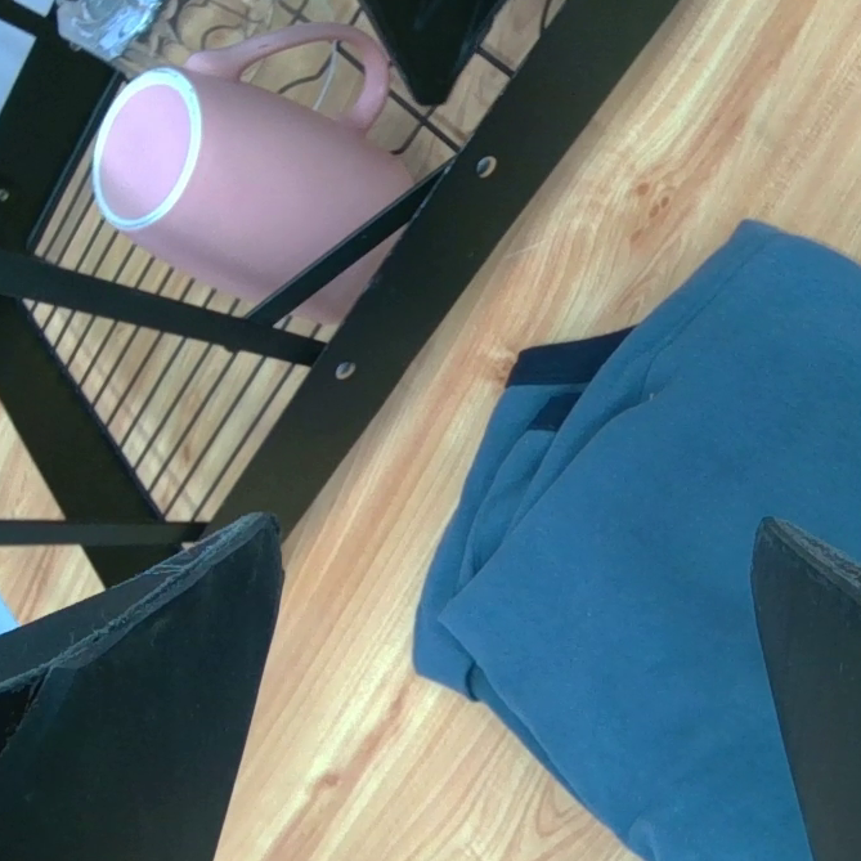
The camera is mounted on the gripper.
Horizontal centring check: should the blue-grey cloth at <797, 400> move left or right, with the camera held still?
left
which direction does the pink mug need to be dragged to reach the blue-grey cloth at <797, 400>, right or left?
right
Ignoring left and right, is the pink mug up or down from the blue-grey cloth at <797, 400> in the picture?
up
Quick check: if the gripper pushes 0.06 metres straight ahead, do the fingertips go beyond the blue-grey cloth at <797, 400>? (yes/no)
no
